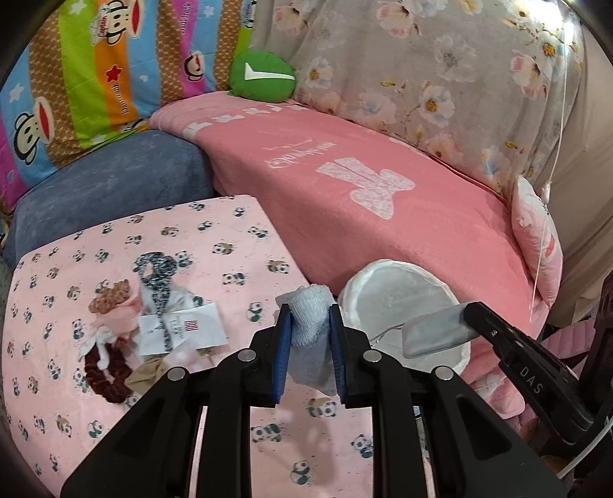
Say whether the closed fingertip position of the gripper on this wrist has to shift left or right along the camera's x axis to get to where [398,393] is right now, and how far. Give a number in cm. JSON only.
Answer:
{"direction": "right", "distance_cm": 2.6}

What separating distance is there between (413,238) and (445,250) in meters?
0.085

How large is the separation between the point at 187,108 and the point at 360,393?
104.3cm

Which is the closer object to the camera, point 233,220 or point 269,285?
point 269,285

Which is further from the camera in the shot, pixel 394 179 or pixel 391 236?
pixel 394 179

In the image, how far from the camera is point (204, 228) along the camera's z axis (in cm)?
40.1

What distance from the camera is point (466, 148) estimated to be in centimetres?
74.6

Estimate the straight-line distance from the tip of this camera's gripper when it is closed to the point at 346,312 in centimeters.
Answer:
20.3

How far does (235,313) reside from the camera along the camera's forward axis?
30.4 cm

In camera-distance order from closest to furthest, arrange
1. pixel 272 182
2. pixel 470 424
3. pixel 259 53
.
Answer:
pixel 470 424, pixel 272 182, pixel 259 53

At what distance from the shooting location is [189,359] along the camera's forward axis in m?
0.207

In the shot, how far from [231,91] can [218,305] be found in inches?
44.27

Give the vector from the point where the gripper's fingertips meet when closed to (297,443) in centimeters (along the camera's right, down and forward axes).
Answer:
(-1.6, 18.4, 7.3)

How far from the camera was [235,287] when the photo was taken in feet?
1.096

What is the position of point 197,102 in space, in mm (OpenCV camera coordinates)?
(-489, -638, 778)

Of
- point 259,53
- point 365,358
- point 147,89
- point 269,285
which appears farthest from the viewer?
point 259,53

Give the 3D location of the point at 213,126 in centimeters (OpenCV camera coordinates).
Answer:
(-31.8, -40.0, 63.7)

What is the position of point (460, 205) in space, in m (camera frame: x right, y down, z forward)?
(0.457, -0.141, 0.614)

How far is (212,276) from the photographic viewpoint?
33.7 cm

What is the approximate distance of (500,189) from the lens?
74.8cm

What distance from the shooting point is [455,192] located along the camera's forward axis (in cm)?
67.4

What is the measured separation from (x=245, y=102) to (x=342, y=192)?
750 mm

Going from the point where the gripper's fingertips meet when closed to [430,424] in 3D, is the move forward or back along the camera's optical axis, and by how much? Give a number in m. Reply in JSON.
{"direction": "back", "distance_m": 0.077}

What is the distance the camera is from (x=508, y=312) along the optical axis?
14.59 inches

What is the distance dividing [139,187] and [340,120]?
33.66 inches

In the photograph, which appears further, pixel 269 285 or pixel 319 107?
pixel 319 107

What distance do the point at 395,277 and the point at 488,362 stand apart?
33.7 cm
